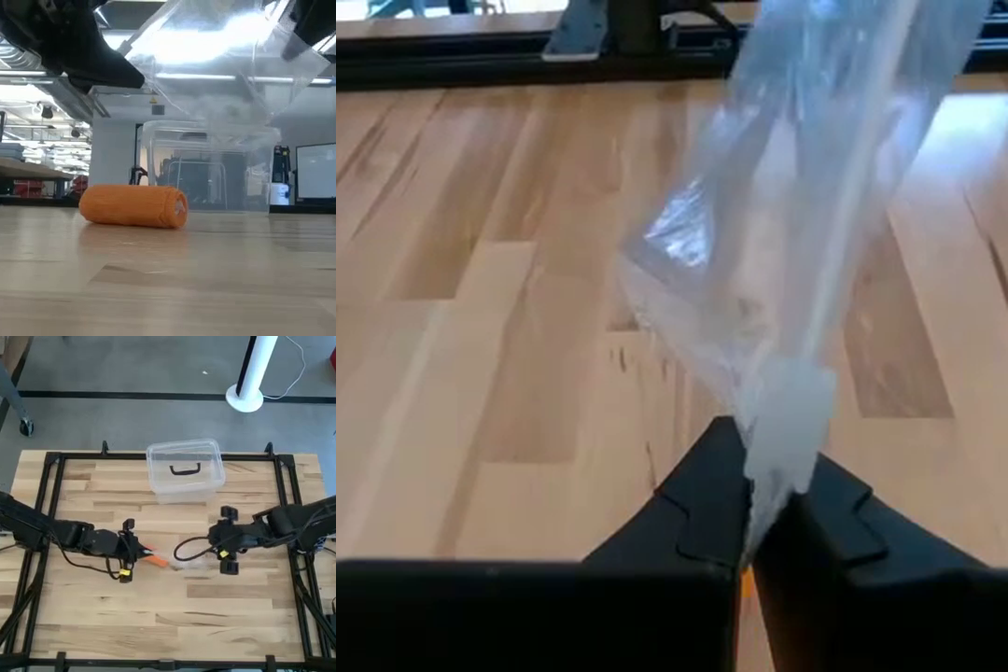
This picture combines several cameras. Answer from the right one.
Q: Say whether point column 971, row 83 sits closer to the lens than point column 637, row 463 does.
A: no
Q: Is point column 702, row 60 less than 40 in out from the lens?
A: yes
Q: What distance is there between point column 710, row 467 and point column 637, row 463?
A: Taking depth into account, point column 710, row 467 and point column 637, row 463 are 7.8 in apart.
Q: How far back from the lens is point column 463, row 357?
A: The distance from the camera to point column 463, row 357 comes out to 12.8 in.
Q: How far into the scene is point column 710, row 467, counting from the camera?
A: The camera sees point column 710, row 467 at a depth of 3.2 in.
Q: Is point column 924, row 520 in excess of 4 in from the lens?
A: yes
